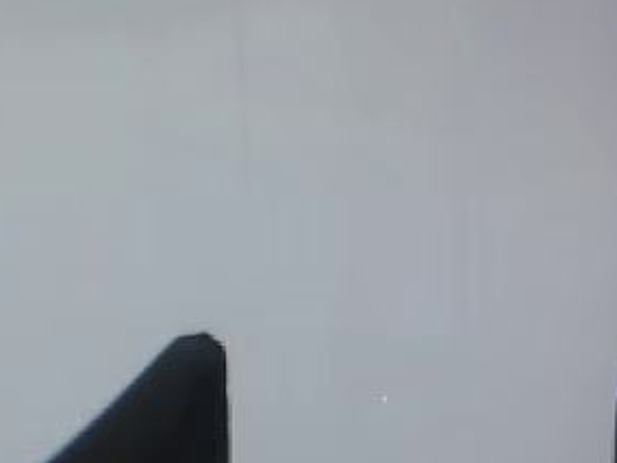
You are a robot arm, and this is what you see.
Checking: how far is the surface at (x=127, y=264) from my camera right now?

approx. 27.7cm

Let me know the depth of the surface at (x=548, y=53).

approx. 25.9cm

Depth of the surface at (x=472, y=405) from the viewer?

approx. 29.0cm

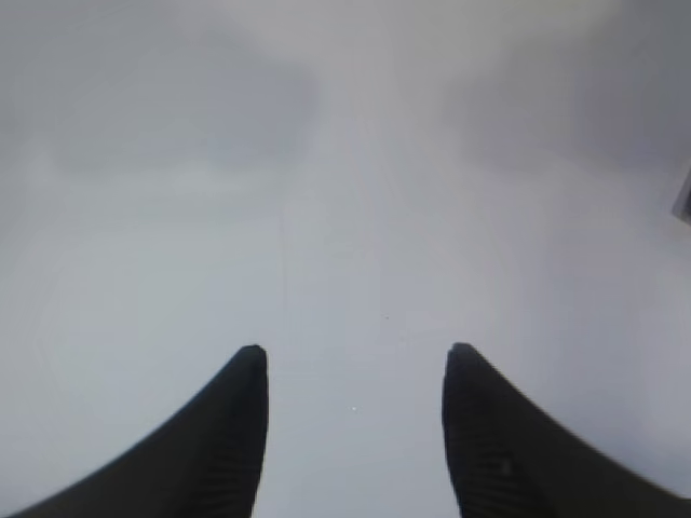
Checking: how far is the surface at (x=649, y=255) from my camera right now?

approx. 26.9cm

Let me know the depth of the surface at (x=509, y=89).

approx. 24.9cm

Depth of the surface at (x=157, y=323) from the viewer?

approx. 25.8cm

